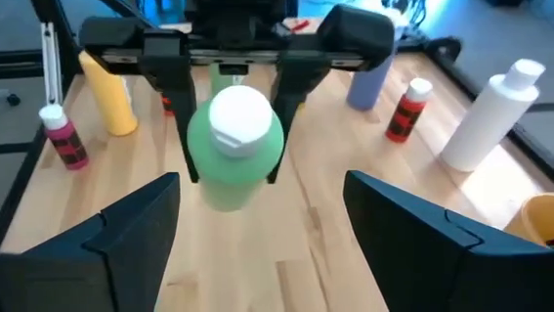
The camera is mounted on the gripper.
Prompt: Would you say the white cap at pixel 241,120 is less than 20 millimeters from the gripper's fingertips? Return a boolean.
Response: False

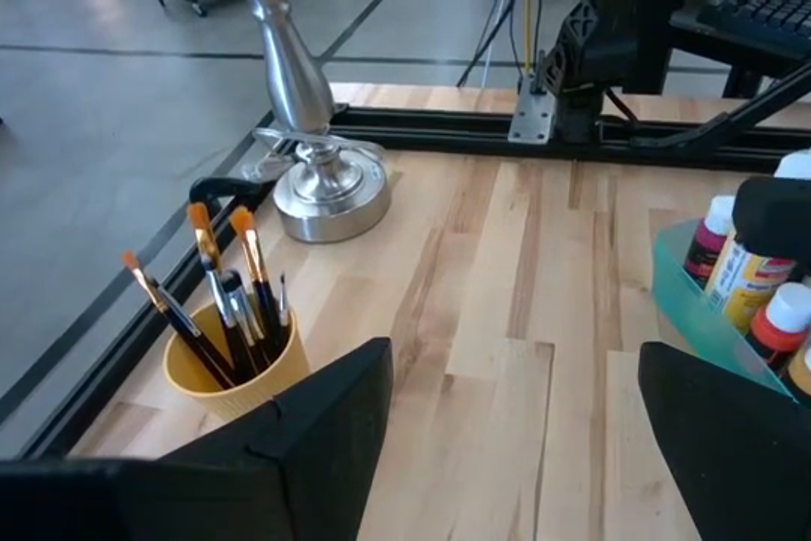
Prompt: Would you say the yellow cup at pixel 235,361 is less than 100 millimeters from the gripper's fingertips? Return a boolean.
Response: False

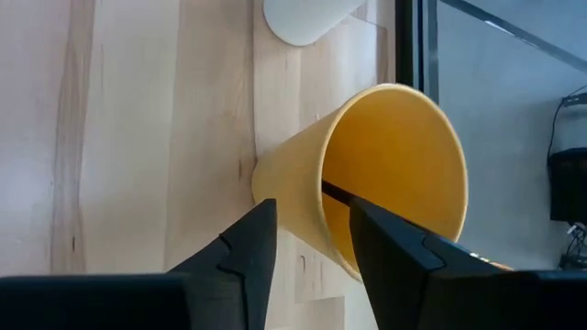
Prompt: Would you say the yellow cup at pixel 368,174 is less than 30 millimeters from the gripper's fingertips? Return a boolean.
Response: False

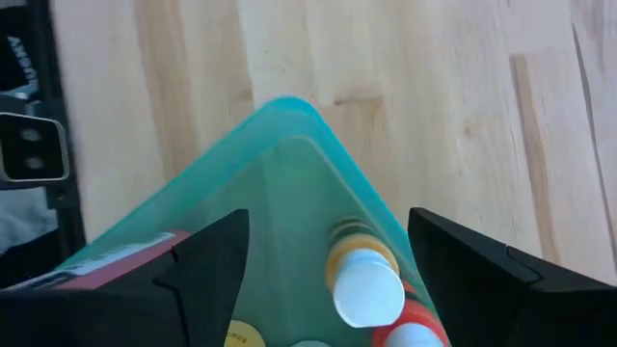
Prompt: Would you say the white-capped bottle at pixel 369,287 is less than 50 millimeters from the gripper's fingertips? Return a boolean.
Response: True

